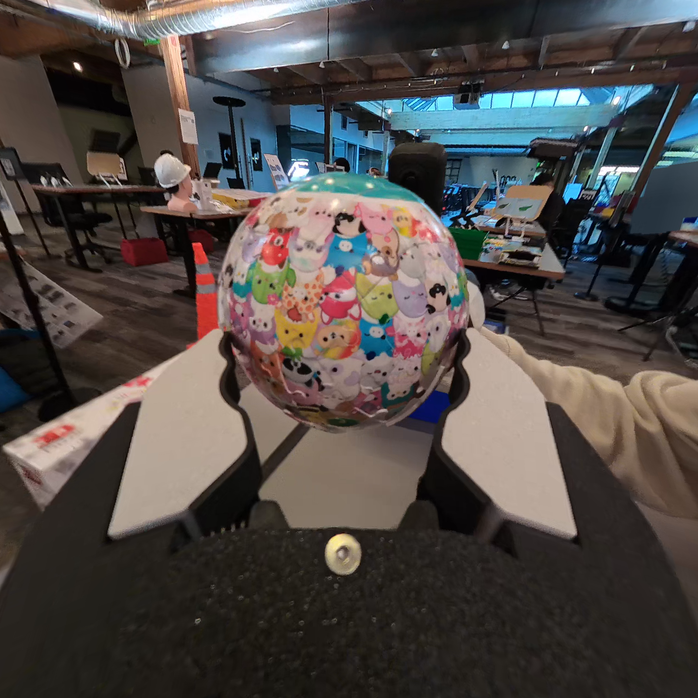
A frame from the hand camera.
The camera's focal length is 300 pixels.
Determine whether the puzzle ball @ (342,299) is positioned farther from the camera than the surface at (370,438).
no
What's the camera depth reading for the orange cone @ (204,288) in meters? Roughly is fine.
1.77m
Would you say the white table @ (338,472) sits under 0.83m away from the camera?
yes
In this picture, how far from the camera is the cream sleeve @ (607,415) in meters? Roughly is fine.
0.33m
